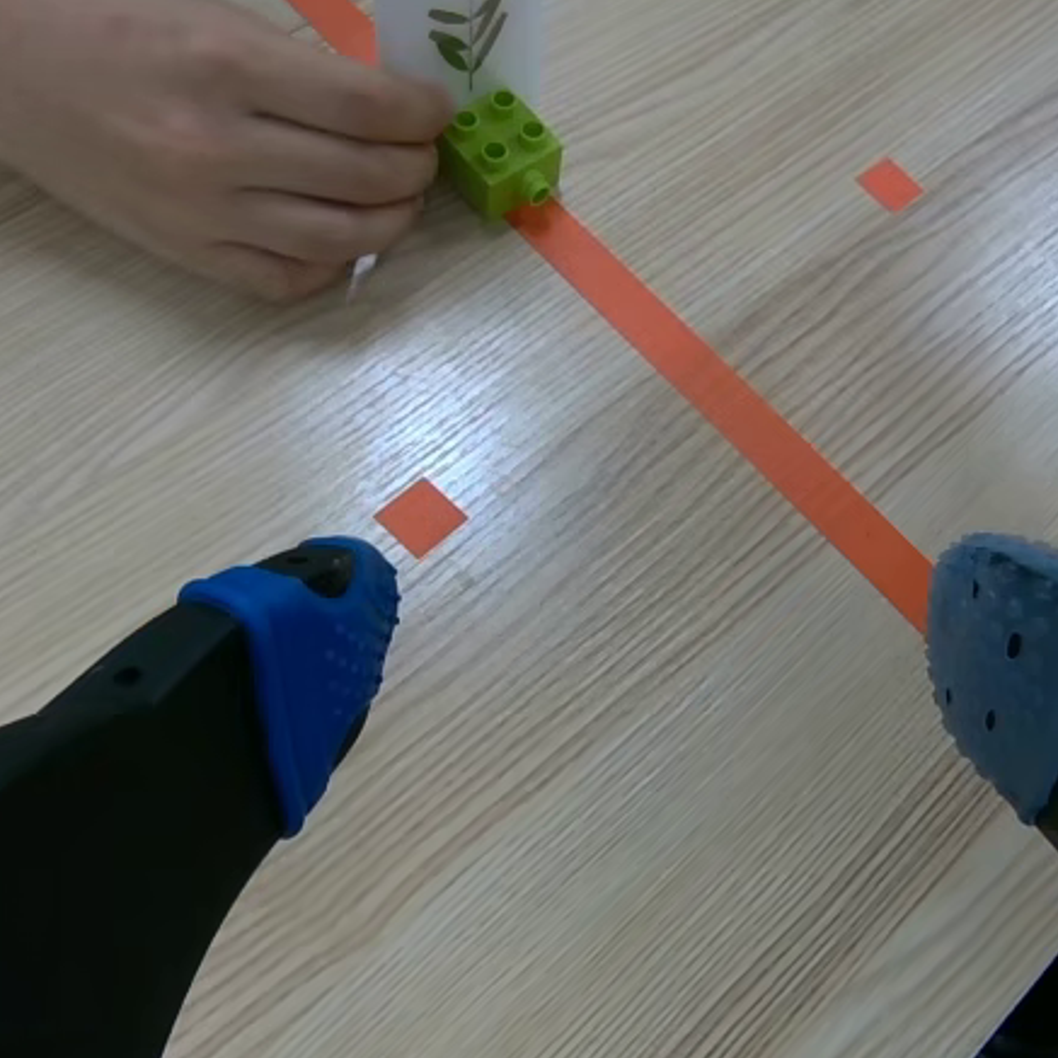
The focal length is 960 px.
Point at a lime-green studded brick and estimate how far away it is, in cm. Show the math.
Position in the image: (499, 156)
Opposite edges: (460, 112), (541, 202)
Apparent span = sqrt((541 - 460)^2 + (202 - 112)^2) = 121 px
True span: about 3.9 cm
Depth = focal length * true span / apparent span = 960 * 3.9 / 121 = 30.9 cm
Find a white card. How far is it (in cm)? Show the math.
Position in the image: (458, 1)
Opposite edges: (376, 23), (543, 23)
Apparent span = 543 - 376 = 167 px
True span: about 5.2 cm
Depth = focal length * true span / apparent span = 960 * 5.2 / 167 = 29.9 cm
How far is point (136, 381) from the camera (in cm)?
29.2
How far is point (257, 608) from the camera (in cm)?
9.5
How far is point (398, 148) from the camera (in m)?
0.286
